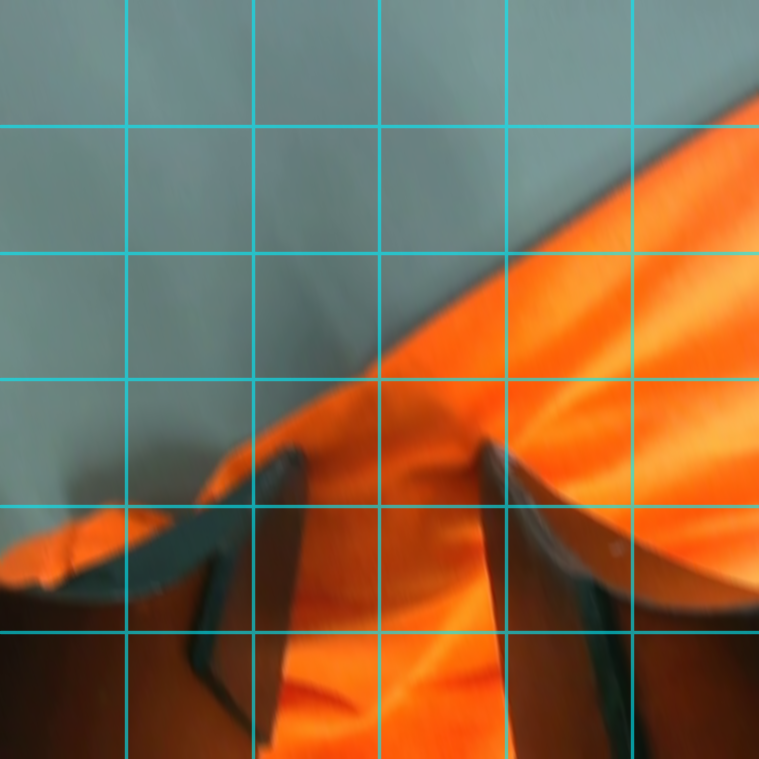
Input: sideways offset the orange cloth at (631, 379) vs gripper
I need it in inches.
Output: 2.2 in right
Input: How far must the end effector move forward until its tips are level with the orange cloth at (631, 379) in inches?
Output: 0.5 in
